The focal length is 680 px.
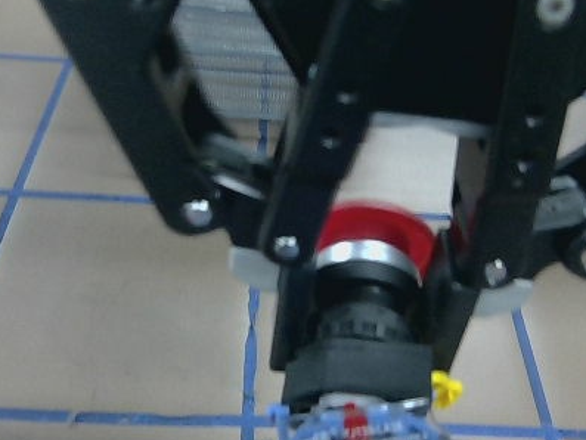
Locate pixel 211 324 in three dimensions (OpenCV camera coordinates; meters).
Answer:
(-0.070, 0.089, 0.585)

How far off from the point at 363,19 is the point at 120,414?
1.542 ft

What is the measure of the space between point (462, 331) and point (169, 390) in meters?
0.41

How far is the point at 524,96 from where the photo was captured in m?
0.12

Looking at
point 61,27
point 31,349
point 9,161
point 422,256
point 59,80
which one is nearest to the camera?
point 61,27

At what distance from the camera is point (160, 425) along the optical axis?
515 millimetres

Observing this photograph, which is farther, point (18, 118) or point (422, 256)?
point (18, 118)

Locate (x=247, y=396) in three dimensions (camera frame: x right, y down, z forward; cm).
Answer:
(-3.6, 14.0, 53.8)

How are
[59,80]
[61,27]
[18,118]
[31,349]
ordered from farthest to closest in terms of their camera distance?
[59,80] → [18,118] → [31,349] → [61,27]

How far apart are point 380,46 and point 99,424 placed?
0.47 m

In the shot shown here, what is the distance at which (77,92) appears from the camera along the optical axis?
0.79 m

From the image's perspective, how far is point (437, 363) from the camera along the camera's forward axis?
17.0 centimetres

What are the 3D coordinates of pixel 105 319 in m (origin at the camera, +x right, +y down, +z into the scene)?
(-0.159, 0.084, 0.579)

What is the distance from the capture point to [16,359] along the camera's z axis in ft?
1.79

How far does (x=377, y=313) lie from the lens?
16.4 cm

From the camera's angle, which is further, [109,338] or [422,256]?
[109,338]

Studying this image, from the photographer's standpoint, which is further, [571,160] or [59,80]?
[59,80]

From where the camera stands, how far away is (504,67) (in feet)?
0.38

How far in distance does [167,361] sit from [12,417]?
0.12m

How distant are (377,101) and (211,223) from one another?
4.2cm

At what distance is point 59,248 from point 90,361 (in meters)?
0.13

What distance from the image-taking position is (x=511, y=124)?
120 millimetres

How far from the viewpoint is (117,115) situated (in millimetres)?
123
